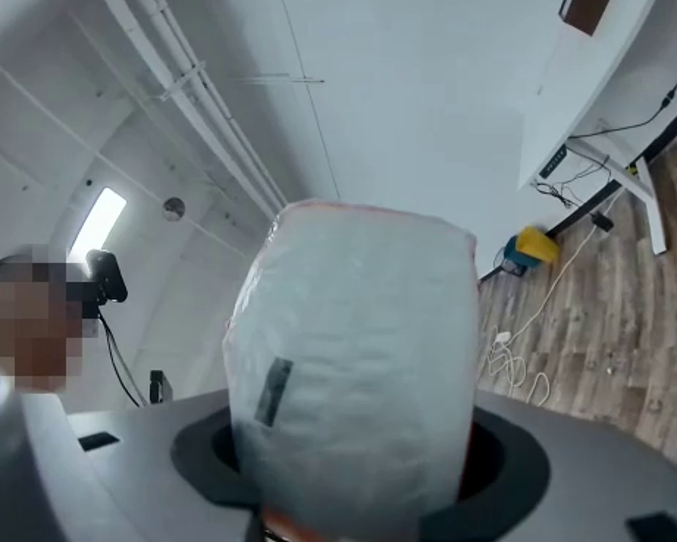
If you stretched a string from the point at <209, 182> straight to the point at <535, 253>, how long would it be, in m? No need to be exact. It comes to 3.57m.
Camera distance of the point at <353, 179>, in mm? I'd estimate 2342mm.
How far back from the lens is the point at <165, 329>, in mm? The camera is 2728mm from the point at <165, 329>.
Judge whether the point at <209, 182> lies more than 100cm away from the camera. Yes.
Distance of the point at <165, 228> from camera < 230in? Yes.
